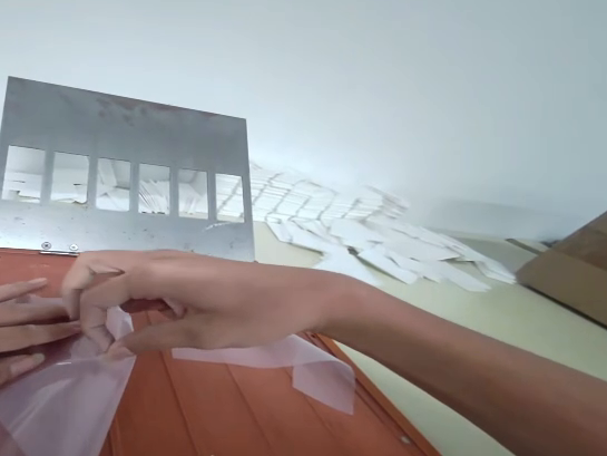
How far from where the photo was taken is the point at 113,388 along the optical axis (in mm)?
171

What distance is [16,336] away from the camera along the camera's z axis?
0.489ft

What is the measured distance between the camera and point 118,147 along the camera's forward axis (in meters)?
0.347

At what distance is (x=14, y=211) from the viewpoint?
254mm

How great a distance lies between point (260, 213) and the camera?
0.608 metres

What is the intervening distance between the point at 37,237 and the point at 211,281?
20.5cm

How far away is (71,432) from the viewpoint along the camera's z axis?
13.8 centimetres

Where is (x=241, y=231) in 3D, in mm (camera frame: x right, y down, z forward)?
(-61, 3, 416)

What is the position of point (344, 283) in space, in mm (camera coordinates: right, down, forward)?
(18, 35, 199)

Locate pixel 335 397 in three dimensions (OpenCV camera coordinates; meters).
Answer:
(0.022, 0.154, 0.272)

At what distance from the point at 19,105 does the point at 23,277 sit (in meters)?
0.240

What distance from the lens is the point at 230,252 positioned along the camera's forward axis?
0.396 m

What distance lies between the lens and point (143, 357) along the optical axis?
8.53 inches

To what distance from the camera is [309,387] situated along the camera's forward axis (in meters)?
0.268

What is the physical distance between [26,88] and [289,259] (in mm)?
420

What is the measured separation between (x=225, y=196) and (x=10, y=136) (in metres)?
0.333
